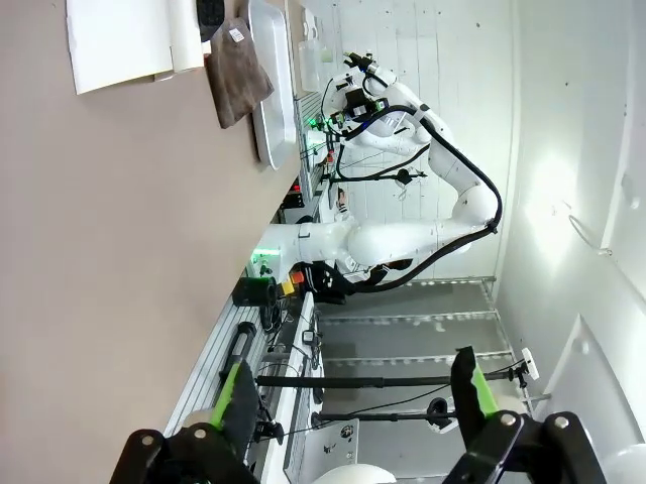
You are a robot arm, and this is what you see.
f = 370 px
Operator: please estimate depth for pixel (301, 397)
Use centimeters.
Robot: Roughly 115 centimeters
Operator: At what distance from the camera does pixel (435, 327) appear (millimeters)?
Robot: Roughly 3710 millimeters
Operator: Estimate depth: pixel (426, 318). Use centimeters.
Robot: Roughly 383 centimeters
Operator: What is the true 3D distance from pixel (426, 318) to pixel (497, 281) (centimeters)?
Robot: Roughly 105 centimeters
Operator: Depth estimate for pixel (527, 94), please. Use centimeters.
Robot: Roughly 281 centimeters
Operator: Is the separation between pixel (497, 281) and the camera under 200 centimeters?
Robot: No
